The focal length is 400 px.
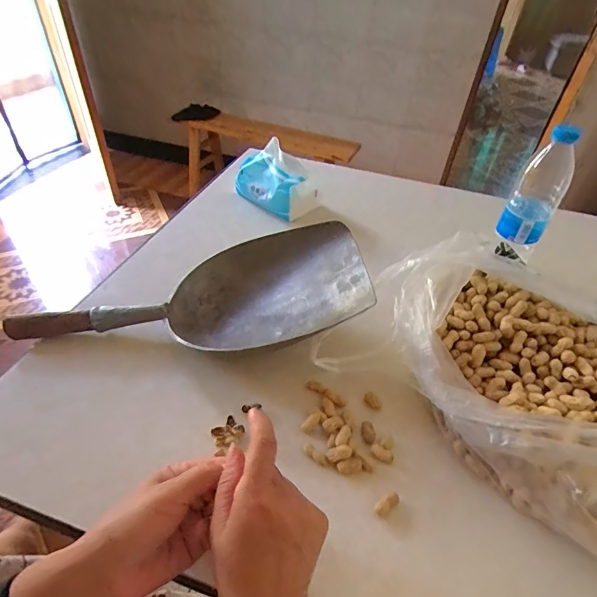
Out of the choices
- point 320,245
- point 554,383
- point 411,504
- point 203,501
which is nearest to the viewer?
point 203,501

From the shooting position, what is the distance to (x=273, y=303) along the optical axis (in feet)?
1.685

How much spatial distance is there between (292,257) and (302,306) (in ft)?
0.267

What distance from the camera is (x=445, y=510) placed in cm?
37.0

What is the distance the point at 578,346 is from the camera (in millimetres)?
420

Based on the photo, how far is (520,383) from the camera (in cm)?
40.8

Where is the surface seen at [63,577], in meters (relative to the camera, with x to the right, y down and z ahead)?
(-0.151, 0.179, 0.255)

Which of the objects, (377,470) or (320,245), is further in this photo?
(320,245)

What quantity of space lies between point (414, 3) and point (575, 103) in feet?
2.438

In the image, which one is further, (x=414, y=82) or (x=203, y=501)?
(x=414, y=82)

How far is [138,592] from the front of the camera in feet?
0.908

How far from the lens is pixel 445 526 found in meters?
0.360

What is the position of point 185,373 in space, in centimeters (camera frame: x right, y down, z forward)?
(-12.8, 8.4, 44.7)

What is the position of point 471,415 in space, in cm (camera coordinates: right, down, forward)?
(15.9, 10.7, 36.4)

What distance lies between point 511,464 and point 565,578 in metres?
0.093

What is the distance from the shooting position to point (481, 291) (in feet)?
1.541

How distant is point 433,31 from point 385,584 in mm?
1791

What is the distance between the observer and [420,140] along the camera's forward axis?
175.7 centimetres

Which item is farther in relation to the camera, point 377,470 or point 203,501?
point 377,470

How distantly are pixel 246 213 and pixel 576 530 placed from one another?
0.621m

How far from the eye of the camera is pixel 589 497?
1.034 ft

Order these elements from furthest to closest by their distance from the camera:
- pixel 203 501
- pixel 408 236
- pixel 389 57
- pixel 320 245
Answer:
pixel 389 57 → pixel 408 236 → pixel 320 245 → pixel 203 501

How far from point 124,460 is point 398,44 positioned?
5.808 ft
